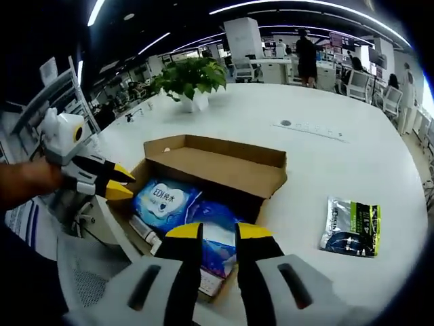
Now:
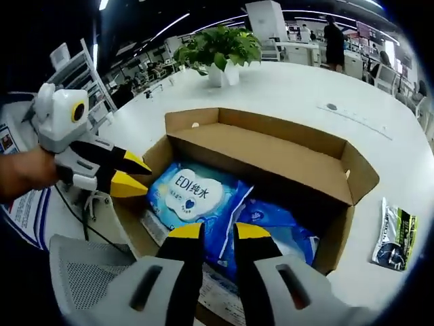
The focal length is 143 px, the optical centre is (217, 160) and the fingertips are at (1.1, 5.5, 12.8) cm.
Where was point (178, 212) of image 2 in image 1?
[155, 212]
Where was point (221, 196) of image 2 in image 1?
[183, 200]
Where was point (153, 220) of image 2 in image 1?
[139, 221]
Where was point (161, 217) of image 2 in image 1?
[143, 219]
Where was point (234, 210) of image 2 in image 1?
[188, 207]
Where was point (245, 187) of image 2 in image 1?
[197, 192]
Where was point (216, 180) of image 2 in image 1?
[180, 189]
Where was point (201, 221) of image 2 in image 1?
[170, 217]
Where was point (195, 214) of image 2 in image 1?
[166, 212]
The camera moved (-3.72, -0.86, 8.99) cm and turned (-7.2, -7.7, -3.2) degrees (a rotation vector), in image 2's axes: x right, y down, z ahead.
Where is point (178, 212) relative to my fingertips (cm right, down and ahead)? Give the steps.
In image 1: (155, 212)
Lens distortion: too large to triangulate
Depth by eye ≈ 19.1 cm
Right of the camera ≈ -5.6 cm
Down from the camera ≈ 7.4 cm
Offset = (right, down, depth) - fingertips = (-5.6, 7.4, 19.1) - (1.1, 5.5, 12.8) = (-6.7, 1.9, 6.3) cm
Between the fingers? no
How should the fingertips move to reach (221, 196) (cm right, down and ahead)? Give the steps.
In image 1: (183, 200)
Lens distortion: too large to triangulate
Depth by eye ≈ 17.9 cm
Right of the camera = (x - centre x) · depth / focal length = (221 - 217) · 17.9 / 143 = 0.5 cm
Down from the camera = (y - centre y) · depth / focal length = (196 - 160) · 17.9 / 143 = 4.5 cm
Offset = (right, down, depth) - fingertips = (0.5, 4.5, 17.9) - (1.1, 5.5, 12.8) = (-0.6, -1.0, 5.1) cm
Between the fingers? no
